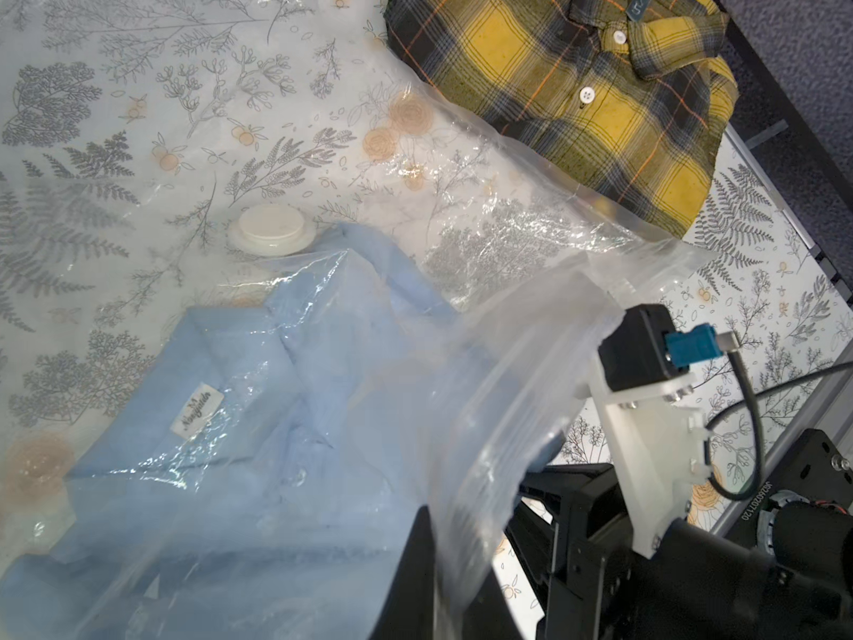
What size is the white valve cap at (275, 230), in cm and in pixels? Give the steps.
True size ≈ 6.3 cm
Opposite edges: (228, 230), (316, 230)
Apparent size = 316 - 228 = 88 px
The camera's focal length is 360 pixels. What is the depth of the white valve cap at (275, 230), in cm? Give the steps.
Depth = focal length · true size / apparent size = 360 · 6.3 / 88 = 25.8 cm
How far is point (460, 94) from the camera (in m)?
0.297
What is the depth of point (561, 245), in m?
0.323
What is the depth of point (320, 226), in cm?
28.2
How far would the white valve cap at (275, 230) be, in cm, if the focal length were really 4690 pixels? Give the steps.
Depth = focal length · true size / apparent size = 4690 · 6.3 / 88 = 335.8 cm
